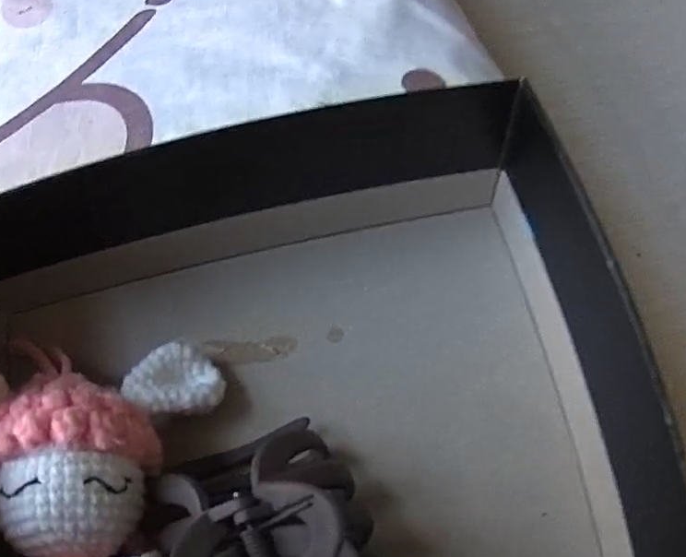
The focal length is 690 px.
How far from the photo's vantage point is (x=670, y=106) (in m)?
0.516

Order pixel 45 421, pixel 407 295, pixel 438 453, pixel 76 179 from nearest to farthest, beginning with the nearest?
pixel 45 421 < pixel 76 179 < pixel 438 453 < pixel 407 295

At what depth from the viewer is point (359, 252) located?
9.83 inches

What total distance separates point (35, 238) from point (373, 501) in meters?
0.139

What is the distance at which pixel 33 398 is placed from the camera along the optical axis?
0.572 feet

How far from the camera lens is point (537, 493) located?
0.208 m

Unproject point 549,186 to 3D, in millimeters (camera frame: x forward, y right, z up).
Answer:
(199, 62, 29)

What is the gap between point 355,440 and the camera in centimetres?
21.8

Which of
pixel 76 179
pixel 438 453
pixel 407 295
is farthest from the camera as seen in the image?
pixel 407 295

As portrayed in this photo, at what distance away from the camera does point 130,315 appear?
0.240 meters

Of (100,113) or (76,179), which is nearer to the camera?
(76,179)

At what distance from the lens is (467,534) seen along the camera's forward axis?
8.00 inches

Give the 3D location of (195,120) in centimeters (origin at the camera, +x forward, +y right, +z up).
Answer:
(28.8, -6.1, 7.0)

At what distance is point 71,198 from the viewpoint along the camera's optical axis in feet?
0.657

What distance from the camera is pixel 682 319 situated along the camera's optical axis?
1.398 ft

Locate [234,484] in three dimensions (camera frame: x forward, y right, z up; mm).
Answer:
(178, -29, -55)

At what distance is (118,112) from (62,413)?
0.169m

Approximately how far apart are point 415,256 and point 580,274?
7.2cm

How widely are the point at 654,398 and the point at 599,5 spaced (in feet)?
1.749

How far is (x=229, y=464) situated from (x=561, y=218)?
0.126 m

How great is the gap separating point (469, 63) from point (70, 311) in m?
0.207

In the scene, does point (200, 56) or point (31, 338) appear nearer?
point (31, 338)

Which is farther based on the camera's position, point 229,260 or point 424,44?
point 424,44
